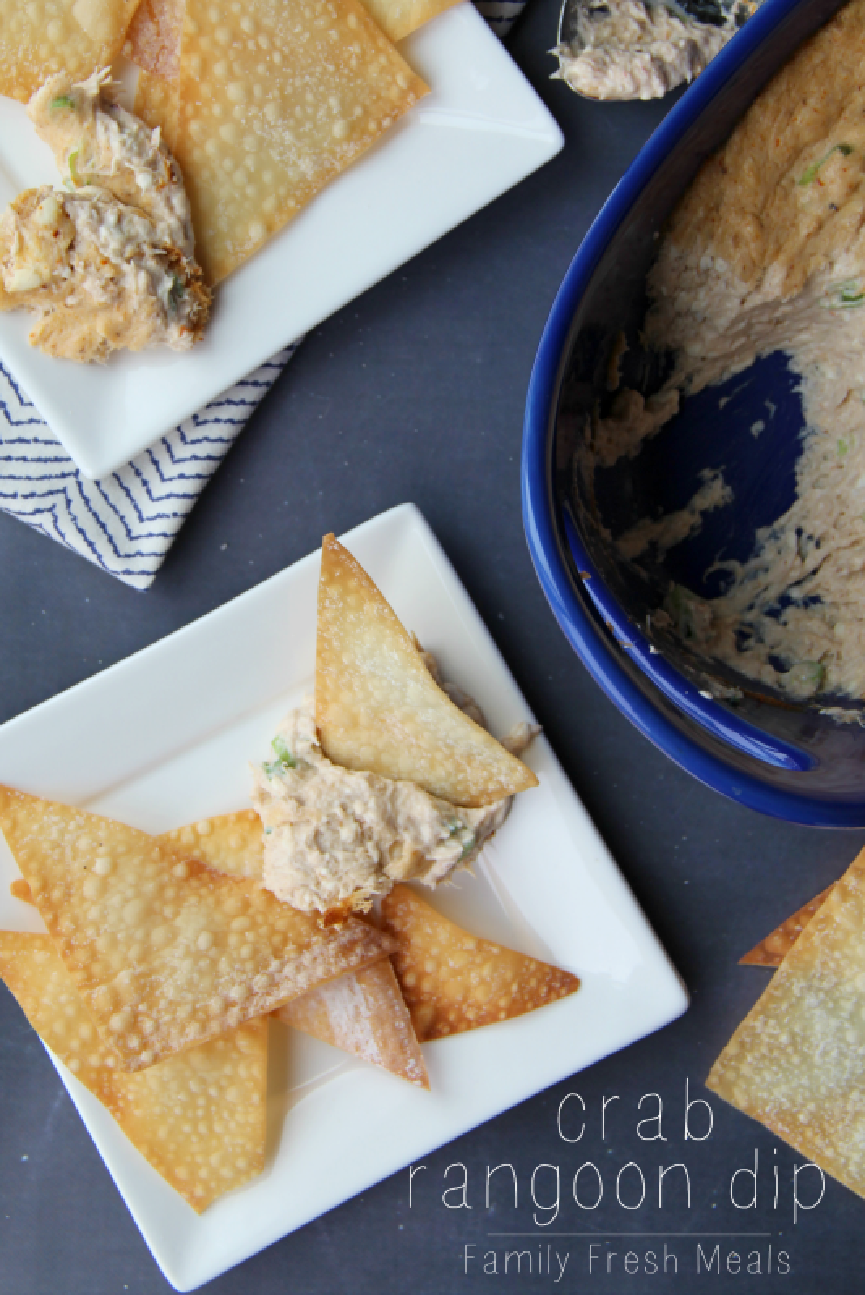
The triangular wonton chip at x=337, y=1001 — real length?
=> 12.1 centimetres
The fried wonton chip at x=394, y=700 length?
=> 10.3 centimetres
